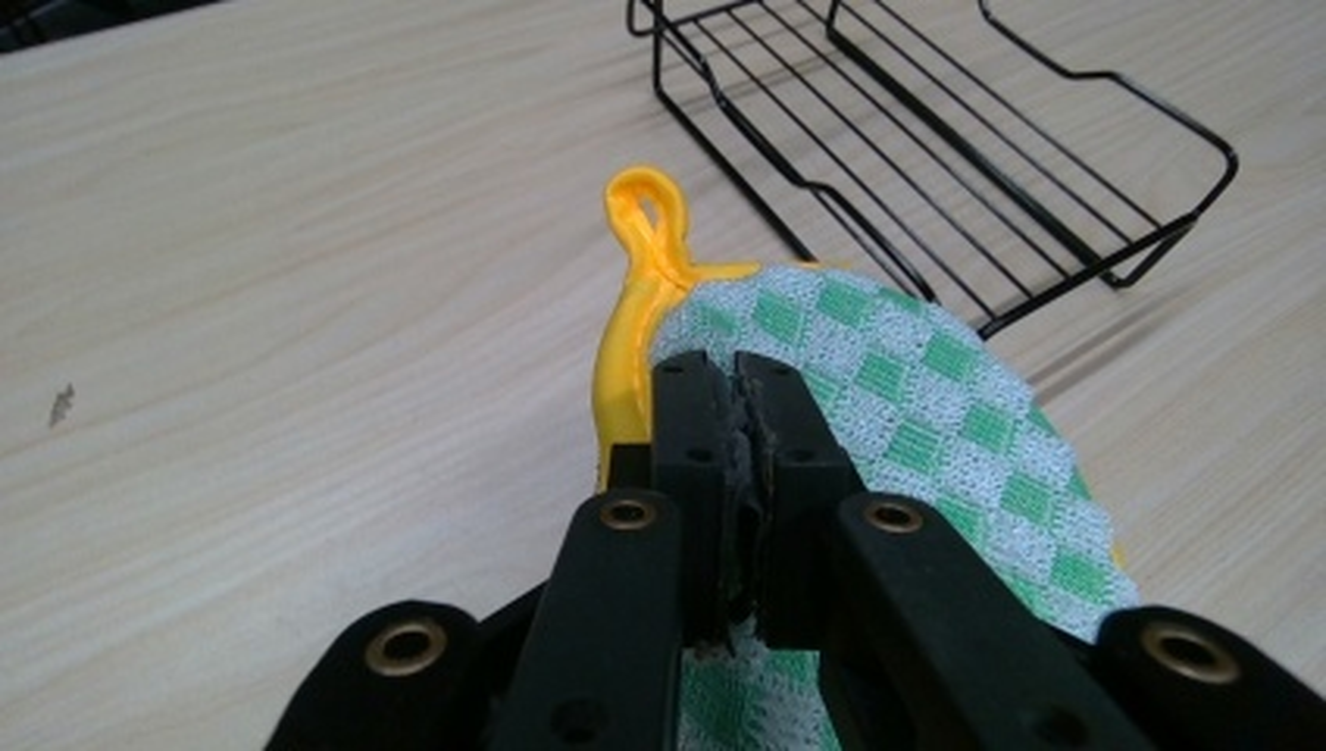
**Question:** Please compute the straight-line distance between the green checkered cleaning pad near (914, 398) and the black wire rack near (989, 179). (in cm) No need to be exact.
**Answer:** 21

